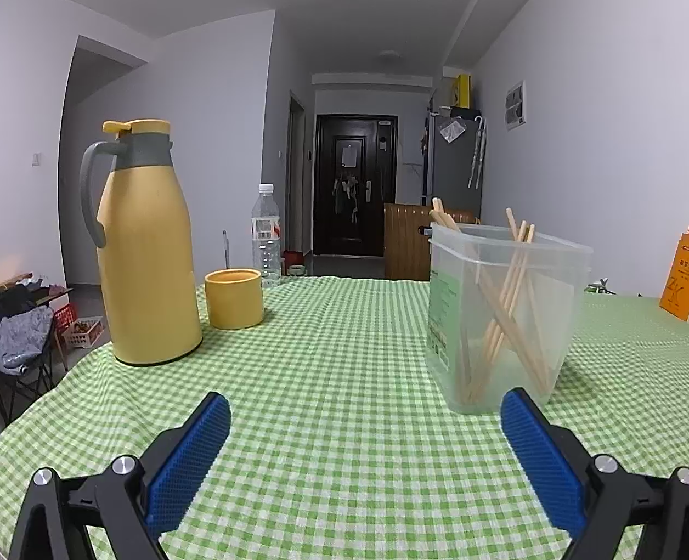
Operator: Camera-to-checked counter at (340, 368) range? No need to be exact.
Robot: Somewhere near 40cm.
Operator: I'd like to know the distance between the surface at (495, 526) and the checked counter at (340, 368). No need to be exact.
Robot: Estimated: 26cm.
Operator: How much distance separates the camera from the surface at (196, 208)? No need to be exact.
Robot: Close to 279cm.
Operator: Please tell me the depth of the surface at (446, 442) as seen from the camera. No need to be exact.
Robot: Estimated at 27cm.
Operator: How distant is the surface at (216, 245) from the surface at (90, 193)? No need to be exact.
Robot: Roughly 272cm in a straight line.
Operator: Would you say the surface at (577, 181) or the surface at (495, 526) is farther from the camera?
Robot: It's the surface at (577, 181).
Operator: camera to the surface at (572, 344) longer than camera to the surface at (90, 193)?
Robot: Yes
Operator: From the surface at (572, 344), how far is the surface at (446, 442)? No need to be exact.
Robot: The distance is about 34cm.
